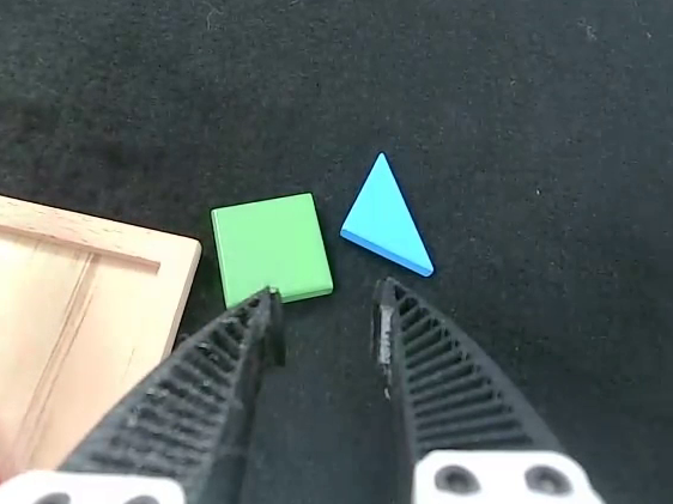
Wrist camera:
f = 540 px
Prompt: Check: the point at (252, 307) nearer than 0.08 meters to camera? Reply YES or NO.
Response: NO.

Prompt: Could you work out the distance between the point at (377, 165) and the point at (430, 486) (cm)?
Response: I get 13.3 centimeters.

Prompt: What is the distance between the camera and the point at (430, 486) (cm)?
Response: The depth is 7.9 centimeters.

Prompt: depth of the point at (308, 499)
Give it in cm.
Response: Around 16.4 centimeters.

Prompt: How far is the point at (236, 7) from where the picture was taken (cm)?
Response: Looks like 22.8 centimeters.

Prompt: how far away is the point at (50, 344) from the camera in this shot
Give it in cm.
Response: It's roughly 17.3 centimeters from the lens.

